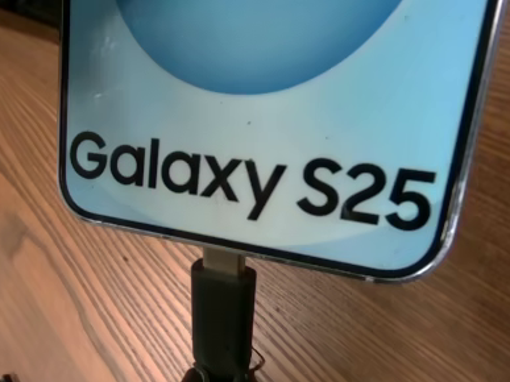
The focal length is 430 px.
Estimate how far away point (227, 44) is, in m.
0.067
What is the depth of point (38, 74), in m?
0.403
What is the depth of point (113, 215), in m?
0.081
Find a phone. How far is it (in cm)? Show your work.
Pixel: (270, 112)
Opposite edges: (59, 137), (475, 137)
Size in pixels = 475 - 59 = 416 px
Real size ≈ 7.0 cm
Distance from the camera = focal length × real size / size in pixels = 430 × 7.0 / 416 = 7.2 cm
